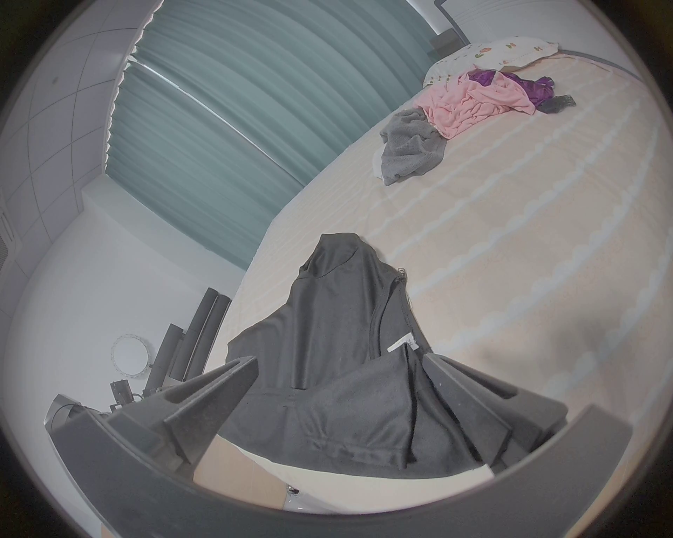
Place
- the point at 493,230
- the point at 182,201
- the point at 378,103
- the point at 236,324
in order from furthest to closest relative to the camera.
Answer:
the point at 182,201
the point at 378,103
the point at 236,324
the point at 493,230

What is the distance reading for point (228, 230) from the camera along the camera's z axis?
6.665 feet

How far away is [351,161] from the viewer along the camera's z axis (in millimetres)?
768

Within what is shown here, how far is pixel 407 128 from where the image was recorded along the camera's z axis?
302 mm

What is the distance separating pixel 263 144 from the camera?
1.306 m

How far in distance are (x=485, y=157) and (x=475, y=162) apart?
0.064ft

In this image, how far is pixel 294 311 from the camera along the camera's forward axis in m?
0.340

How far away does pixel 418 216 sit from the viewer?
26.9cm

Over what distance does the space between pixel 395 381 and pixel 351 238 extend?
10.09 inches

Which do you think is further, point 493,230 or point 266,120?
point 266,120

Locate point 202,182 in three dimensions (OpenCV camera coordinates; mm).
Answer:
(-1434, -916, 1542)

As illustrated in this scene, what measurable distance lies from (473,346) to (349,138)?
5.237ft

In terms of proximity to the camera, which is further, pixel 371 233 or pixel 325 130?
pixel 325 130

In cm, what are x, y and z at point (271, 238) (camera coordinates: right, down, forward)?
(-39.4, -18.7, 105.8)

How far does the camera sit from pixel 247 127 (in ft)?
3.876

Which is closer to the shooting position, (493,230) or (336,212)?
(493,230)

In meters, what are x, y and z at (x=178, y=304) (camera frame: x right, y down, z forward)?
(-1.900, 0.428, 1.720)

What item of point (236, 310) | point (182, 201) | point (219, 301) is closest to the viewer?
point (236, 310)

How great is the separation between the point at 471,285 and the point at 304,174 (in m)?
1.661

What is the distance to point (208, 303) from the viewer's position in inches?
76.76

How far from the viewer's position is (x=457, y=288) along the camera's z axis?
17.0 centimetres

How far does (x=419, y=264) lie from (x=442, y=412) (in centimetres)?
16.7

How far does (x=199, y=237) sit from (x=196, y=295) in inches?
30.30
